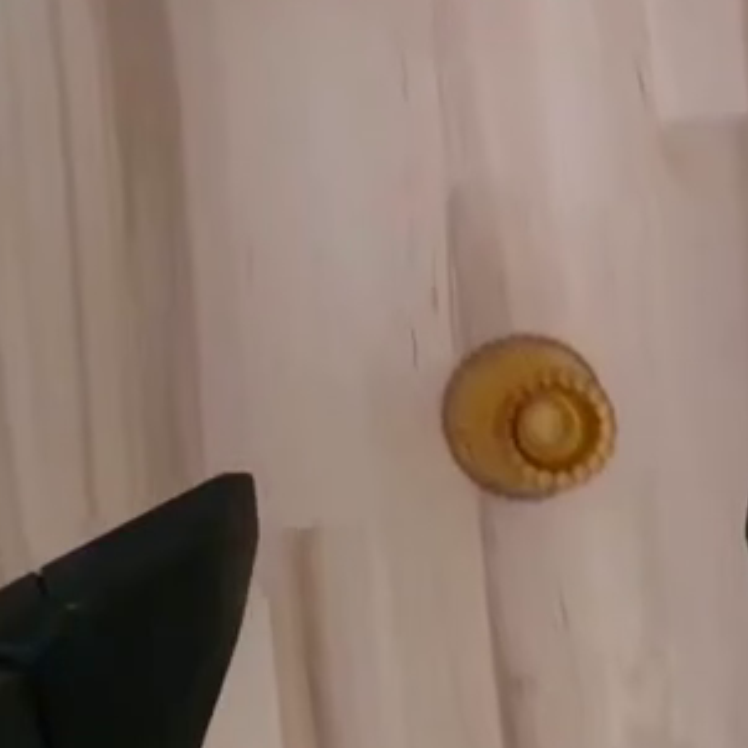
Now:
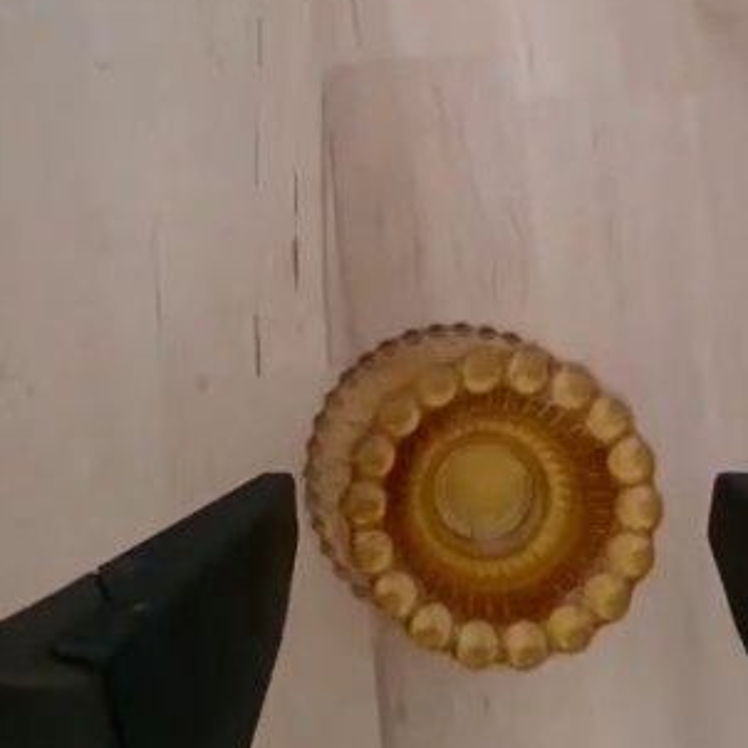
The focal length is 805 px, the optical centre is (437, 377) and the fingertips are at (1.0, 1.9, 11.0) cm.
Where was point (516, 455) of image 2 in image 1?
[557, 407]
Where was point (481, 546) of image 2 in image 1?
[545, 444]
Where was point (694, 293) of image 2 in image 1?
[655, 317]
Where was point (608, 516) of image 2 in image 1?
[596, 433]
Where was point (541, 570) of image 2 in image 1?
[570, 453]
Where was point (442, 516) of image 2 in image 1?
[536, 437]
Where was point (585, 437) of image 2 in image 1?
[587, 401]
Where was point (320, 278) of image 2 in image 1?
[448, 308]
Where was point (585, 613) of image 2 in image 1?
[587, 468]
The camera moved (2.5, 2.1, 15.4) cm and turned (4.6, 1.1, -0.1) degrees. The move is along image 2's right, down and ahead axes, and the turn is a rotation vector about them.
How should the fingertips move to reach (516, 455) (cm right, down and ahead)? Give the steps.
Match in image 1: (557, 407)
Lens distortion: small, but there's too little parallax to triangulate reliably
Estimated depth ≈ 10.0 cm
Right of the camera = (x - centre x) · depth / focal length = (516 - 437) · 10.0 / 805 = 1.0 cm
Down from the camera = (y - centre y) · depth / focal length = (455 - 377) · 10.0 / 805 = 1.0 cm
From the fingertips = (right, down, depth) - fingertips = (1.0, 1.0, 10.0) - (1.0, 1.9, 11.0) = (0.0, -0.9, -1.0) cm
Would closing now pinch that exact spot? maybe
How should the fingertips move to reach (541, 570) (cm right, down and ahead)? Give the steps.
Match in image 1: (570, 453)
Lens distortion: too large to triangulate
Estimated depth ≈ 9.7 cm
Right of the camera = (x - centre x) · depth / focal length = (541 - 437) · 9.7 / 805 = 1.3 cm
Down from the camera = (y - centre y) · depth / focal length = (570 - 377) · 9.7 / 805 = 2.3 cm
From the fingertips = (right, down, depth) - fingertips = (1.3, 2.3, 9.7) - (1.0, 1.9, 11.0) = (0.3, 0.4, -1.3) cm
Would closing now pinch that exact spot? yes
